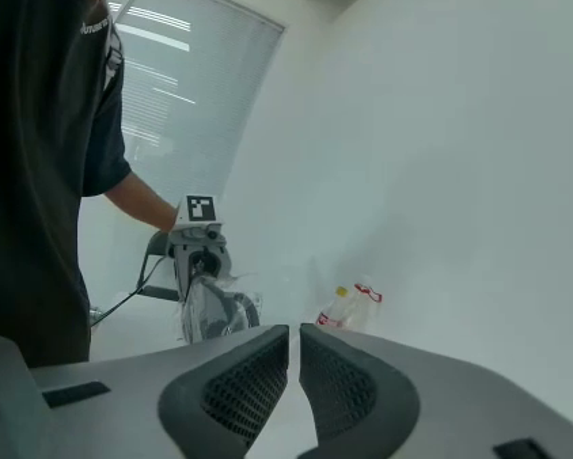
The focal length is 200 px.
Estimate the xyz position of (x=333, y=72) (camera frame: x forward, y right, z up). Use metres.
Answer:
(0.888, 0.238, 0.814)

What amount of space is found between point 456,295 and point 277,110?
1.42m

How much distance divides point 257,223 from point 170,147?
0.77 metres

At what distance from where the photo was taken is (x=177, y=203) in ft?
4.15

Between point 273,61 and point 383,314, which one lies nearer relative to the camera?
point 383,314

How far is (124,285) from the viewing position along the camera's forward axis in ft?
4.03

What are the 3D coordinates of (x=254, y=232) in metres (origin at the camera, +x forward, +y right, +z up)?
(1.073, -0.168, -0.018)

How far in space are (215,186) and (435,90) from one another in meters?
1.26

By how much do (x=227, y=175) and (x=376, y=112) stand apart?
40.03 inches

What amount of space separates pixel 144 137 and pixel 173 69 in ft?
1.58

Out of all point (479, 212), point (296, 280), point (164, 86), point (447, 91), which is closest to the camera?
point (479, 212)

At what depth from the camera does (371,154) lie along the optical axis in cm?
55.3

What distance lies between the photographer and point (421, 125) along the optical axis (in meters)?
0.41

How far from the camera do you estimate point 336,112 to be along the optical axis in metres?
0.78

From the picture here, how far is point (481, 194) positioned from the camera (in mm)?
277

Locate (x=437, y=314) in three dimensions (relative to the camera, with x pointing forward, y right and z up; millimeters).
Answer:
(305, 272, -156)

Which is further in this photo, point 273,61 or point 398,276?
point 273,61

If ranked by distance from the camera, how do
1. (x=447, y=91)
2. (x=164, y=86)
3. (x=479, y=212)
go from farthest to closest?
1. (x=164, y=86)
2. (x=447, y=91)
3. (x=479, y=212)

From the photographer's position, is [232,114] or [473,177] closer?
[473,177]

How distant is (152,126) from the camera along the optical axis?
42.95 inches

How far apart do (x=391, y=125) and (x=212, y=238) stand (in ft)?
1.80

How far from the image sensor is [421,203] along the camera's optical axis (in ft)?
1.27

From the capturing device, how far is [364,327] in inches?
16.56
